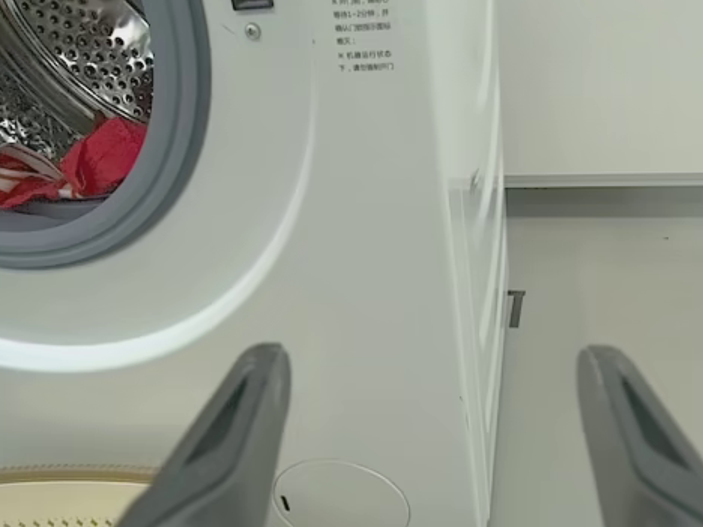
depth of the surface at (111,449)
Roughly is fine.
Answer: 0.59 m
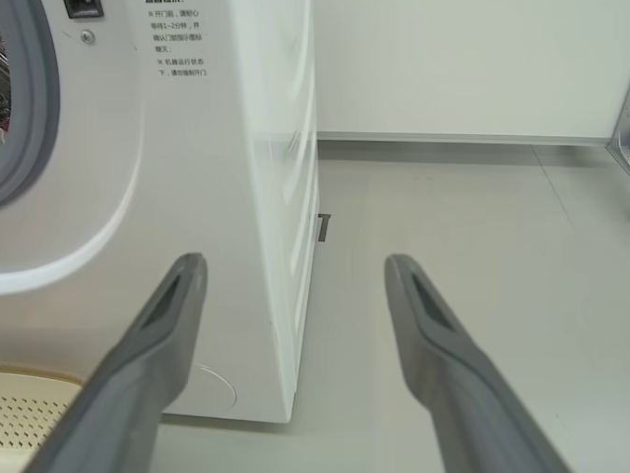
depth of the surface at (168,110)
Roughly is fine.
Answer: 0.29 m
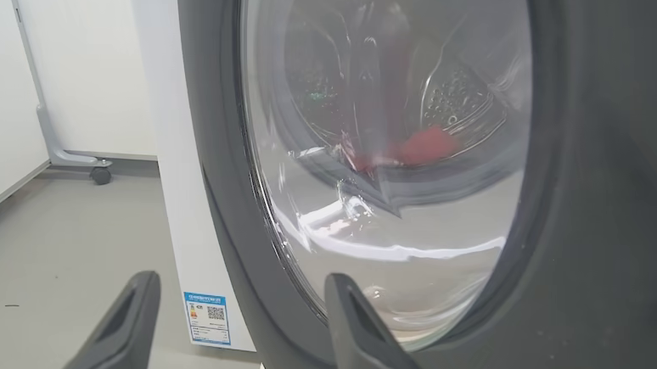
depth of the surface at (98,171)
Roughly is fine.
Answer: 1.20 m
